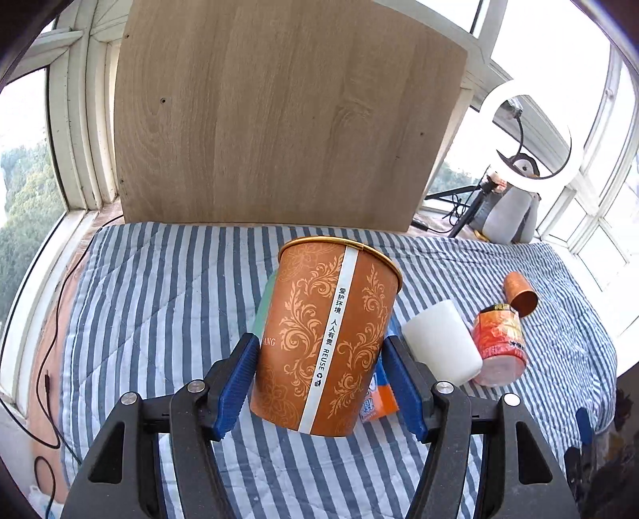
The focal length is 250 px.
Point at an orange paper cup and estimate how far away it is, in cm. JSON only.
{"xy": [326, 339], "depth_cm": 9.6}
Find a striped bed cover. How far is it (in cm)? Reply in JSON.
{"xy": [160, 304], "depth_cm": 23.9}
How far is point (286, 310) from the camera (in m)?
0.105
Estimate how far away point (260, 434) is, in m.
0.183
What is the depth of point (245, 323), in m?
0.257
